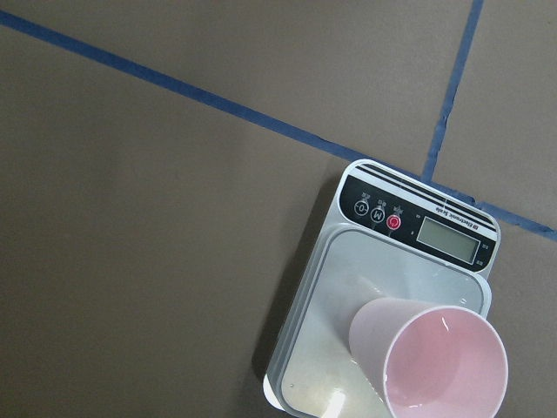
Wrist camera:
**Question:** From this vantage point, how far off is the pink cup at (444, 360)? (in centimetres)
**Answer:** 28.0

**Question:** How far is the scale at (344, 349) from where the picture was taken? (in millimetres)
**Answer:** 308

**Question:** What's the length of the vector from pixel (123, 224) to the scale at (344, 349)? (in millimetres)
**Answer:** 195

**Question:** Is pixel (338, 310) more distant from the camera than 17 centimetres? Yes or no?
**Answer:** yes

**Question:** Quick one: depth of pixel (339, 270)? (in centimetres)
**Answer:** 30.8

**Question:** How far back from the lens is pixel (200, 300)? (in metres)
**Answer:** 0.321

